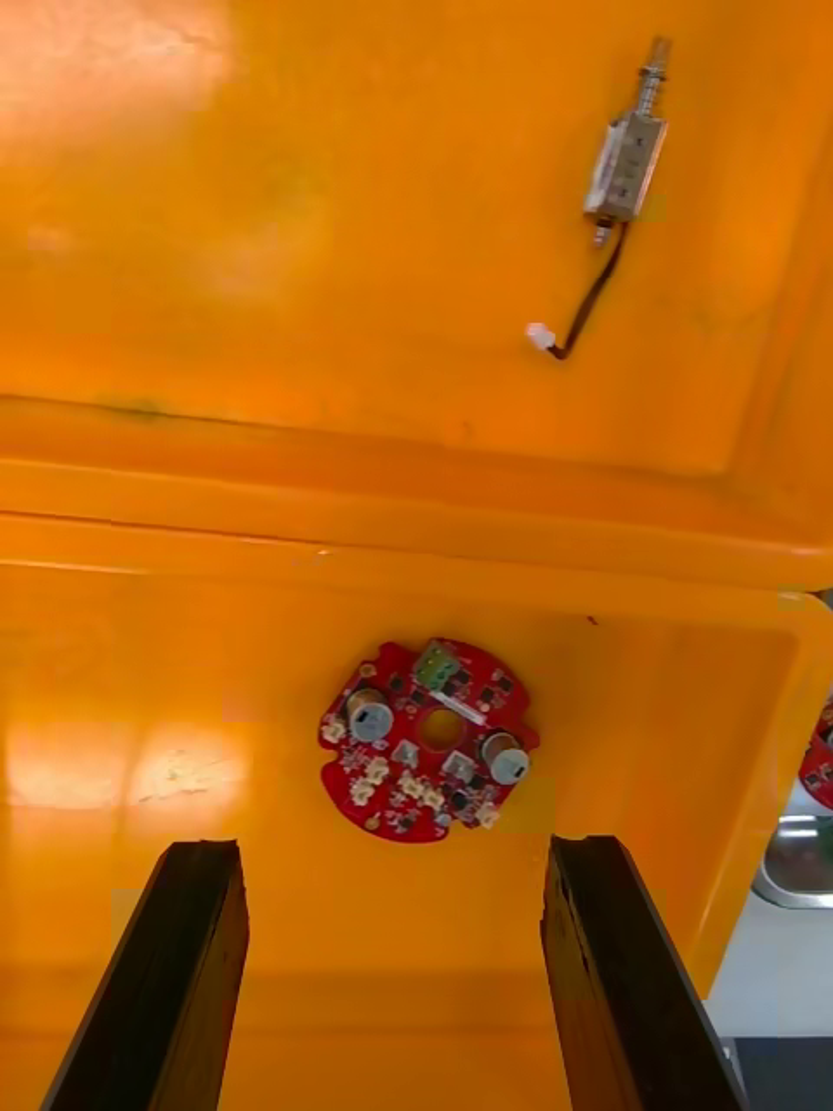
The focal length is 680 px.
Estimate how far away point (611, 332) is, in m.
0.248
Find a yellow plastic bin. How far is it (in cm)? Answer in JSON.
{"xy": [129, 696], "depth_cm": 27.4}
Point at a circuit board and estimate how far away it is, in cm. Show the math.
Location: (386, 766)
Endpoints: (370, 831), (482, 652)
Apparent span = √((482 − 370)² + (831 − 652)²) = 211 px
Real span ≈ 9.0 cm
Depth = focal length × real span / apparent span = 680 × 9.0 / 211 = 29.0 cm
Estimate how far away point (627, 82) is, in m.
0.221
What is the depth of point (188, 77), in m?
0.209
